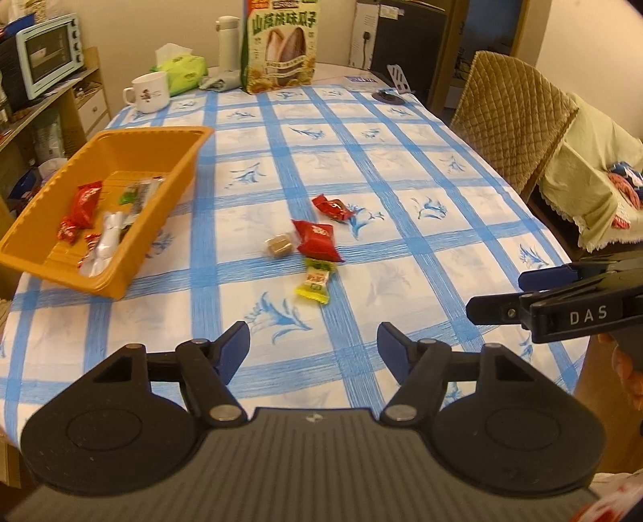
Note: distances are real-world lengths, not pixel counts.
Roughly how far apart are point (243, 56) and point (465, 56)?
12.273ft

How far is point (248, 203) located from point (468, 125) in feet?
3.094

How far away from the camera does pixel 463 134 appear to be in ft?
3.109

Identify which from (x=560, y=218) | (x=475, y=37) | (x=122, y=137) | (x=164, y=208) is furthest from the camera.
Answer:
(x=475, y=37)

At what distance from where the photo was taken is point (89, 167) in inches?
13.34

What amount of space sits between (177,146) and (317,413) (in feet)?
1.336

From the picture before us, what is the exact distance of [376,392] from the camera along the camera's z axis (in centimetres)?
21.9

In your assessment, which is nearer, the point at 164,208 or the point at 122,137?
the point at 164,208

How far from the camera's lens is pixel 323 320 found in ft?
0.855

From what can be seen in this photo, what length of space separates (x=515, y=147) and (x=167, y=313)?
1011 millimetres

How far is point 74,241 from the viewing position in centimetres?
29.2

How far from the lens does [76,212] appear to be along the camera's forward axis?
11.58 inches

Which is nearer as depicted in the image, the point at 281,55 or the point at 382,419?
the point at 382,419

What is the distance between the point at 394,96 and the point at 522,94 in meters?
0.458

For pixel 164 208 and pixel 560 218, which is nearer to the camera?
pixel 164 208

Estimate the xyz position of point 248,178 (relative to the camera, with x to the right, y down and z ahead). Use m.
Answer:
(-0.089, -0.103, 0.393)

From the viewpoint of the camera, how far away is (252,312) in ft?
0.853

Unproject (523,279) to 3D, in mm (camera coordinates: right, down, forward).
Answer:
(184, 22, 216)

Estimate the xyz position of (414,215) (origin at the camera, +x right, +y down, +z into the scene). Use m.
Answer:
(0.130, -0.049, 0.367)

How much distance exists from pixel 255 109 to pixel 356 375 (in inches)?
21.24

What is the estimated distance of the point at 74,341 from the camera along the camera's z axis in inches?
8.44

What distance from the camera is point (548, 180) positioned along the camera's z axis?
1470 millimetres

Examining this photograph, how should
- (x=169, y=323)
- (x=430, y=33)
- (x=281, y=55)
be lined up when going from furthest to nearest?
(x=430, y=33)
(x=281, y=55)
(x=169, y=323)
